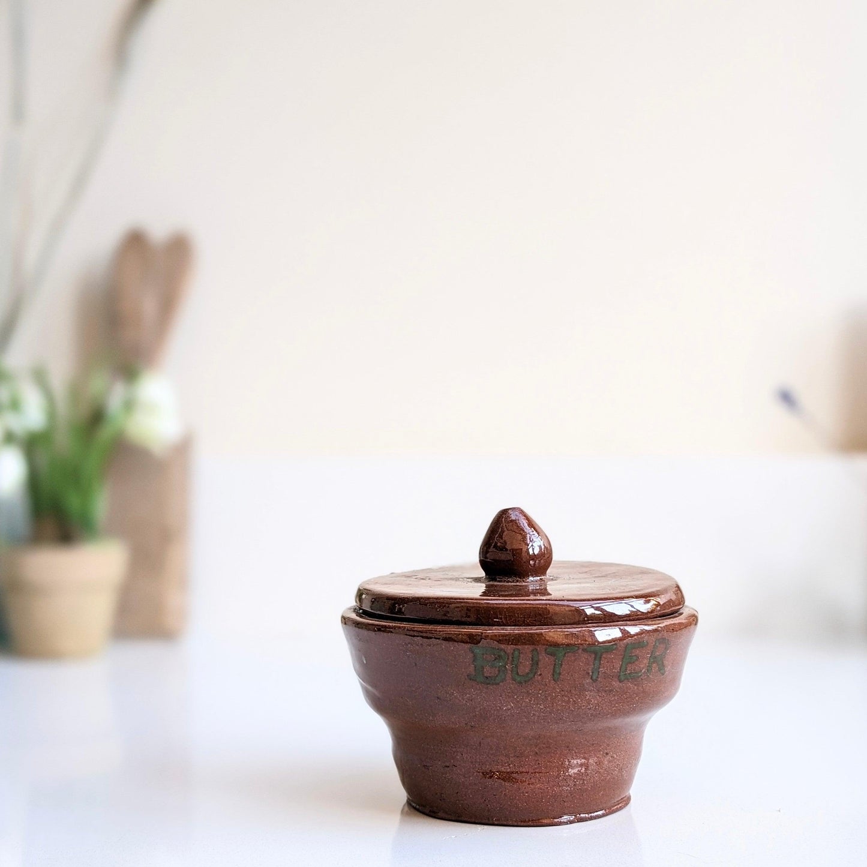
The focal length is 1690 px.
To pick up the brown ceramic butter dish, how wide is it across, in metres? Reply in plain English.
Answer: The real-world width of the brown ceramic butter dish is close to 0.123m.
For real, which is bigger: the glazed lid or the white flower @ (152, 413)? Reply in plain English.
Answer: Of the glazed lid and the white flower @ (152, 413), the one you would call bigger is the glazed lid.
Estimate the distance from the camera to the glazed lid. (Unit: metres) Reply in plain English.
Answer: The scene depth at the glazed lid is 0.655m.
